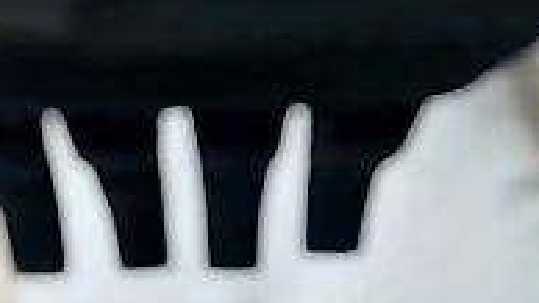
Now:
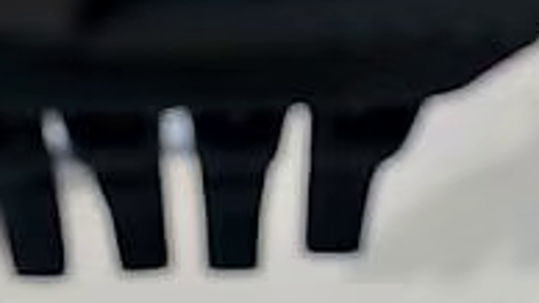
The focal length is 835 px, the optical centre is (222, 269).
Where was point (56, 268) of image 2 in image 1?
on the gripper
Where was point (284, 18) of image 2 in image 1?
on the gripper
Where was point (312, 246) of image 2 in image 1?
on the gripper
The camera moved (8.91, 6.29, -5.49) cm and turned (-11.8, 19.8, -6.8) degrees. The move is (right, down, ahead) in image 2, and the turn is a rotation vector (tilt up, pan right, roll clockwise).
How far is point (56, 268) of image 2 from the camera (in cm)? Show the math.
Match in image 1: it moves with the camera, so can't triangulate
Depth ≈ 13.5 cm
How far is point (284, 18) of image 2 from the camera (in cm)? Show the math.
Match in image 1: it moves with the camera, so can't triangulate
Depth ≈ 6.1 cm
